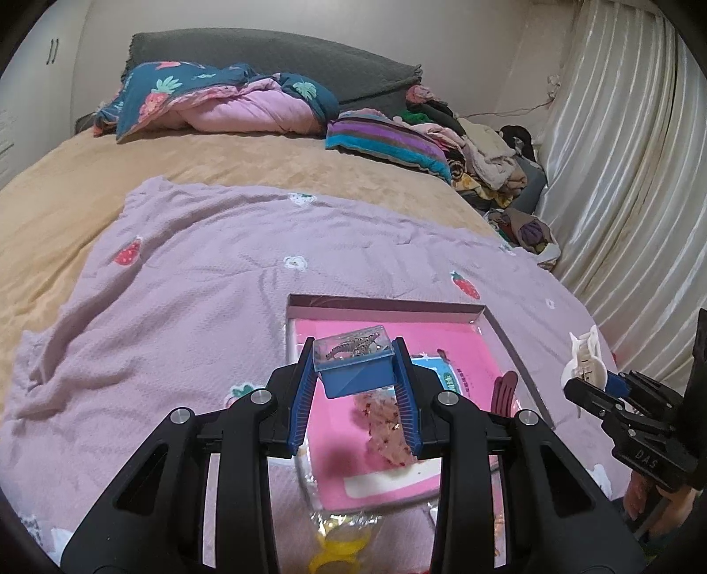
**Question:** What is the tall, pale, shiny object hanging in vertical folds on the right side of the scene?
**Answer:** It is a curtain.

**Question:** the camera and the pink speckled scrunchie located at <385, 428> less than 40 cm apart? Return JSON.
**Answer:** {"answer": true}

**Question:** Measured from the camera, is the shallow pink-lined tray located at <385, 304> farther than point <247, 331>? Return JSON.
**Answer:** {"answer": true}

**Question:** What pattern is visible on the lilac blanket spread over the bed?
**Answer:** The lilac blanket is decorated with scattered red strawberries and small white motifs.

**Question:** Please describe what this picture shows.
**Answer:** The picture shows a black gripper holding a small blue box with a clear top above a shallow pink-lined tray on a bed, with bedding and piled clothes behind it and another gripper holding a white object at the right.

